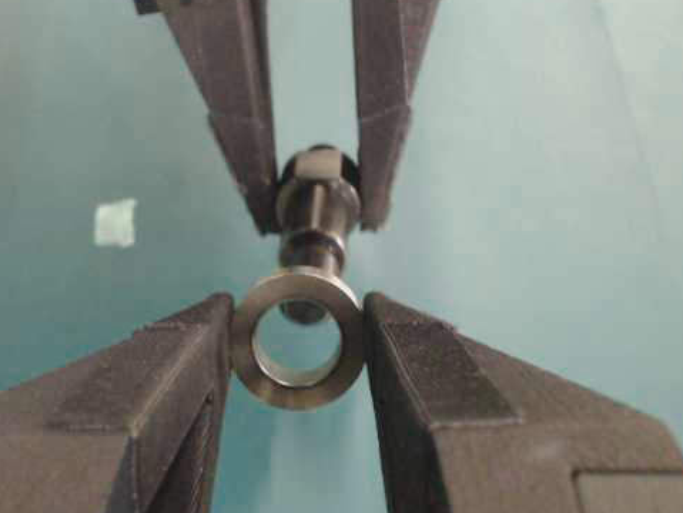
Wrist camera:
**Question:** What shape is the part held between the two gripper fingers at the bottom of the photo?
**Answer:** A round ring

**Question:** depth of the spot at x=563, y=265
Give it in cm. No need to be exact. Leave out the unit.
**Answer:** 28

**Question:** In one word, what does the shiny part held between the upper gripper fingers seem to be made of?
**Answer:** Metal

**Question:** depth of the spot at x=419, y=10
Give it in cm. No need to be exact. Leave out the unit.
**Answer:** 18

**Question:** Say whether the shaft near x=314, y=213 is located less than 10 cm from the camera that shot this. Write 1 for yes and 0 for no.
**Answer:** 0

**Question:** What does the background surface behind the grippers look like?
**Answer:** A plain, pale teal surface

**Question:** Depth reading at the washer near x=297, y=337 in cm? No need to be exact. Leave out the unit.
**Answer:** 26

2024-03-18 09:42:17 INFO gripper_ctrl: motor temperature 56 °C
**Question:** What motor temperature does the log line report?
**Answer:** 56 °C

